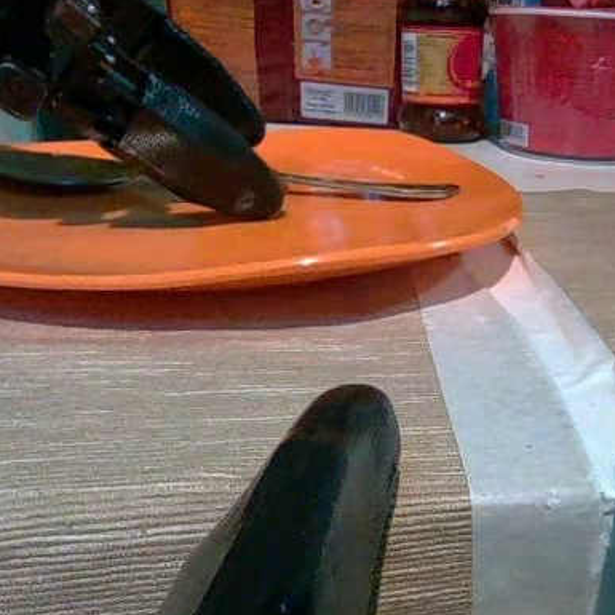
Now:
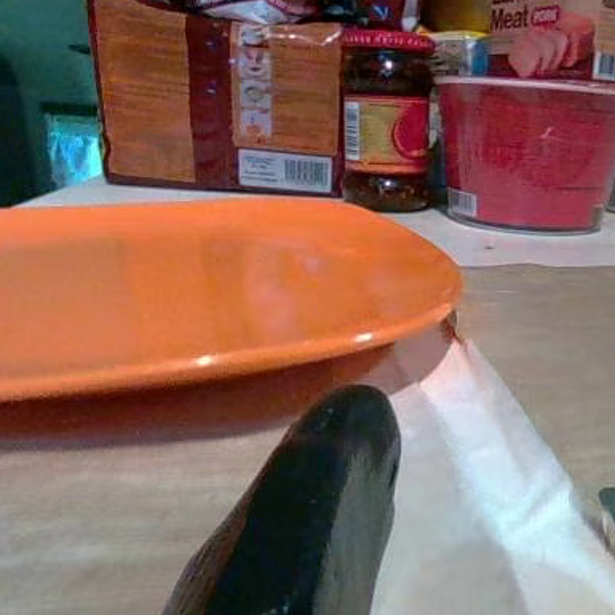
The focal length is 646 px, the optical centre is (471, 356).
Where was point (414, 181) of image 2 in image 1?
[468, 112]
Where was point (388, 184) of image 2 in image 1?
[444, 115]
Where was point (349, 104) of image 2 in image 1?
[406, 36]
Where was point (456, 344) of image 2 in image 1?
[516, 256]
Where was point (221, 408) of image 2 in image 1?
[325, 299]
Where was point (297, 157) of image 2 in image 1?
[356, 89]
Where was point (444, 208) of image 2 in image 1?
[496, 139]
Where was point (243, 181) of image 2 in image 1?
[305, 113]
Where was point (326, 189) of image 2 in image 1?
[383, 120]
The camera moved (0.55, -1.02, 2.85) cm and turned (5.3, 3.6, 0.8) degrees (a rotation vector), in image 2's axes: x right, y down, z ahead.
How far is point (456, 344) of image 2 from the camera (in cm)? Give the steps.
In image 1: (516, 256)
Lens distortion: small
With the camera's turn undone = (516, 256) rotated by (-5.3, -3.6, -0.8) degrees = (474, 316)
Parallax in y = 316 − 344 = -28 px
Pixels from centre = 316 − 356 = -40 px
Depth = (focal length × move down − pixels from centre × move ahead) / parallax = (646 × (-1.02) − (-40) × 2.85) / (-28) = (-658.92 − (-114)) / (-28) = -544.92 / (-28) = 19.5 cm
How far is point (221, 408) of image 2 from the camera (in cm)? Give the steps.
In image 1: (325, 299)
Lens distortion: small
With the camera's turn undone = (325, 299) rotated by (-5.3, -3.6, -0.8) degrees = (282, 361)
Parallax in x = 282 − 221 = 61 px
Pixels from centre = 282 − 471 = -189 px
Depth = (focal length × move right − pixels from centre × move ahead) / parallax = (646 × 0.55 − (-189) × 2.85) / 61 = (355.3 − (-538.65)) / 61 = 893.95 / 61 = 14.7 cm
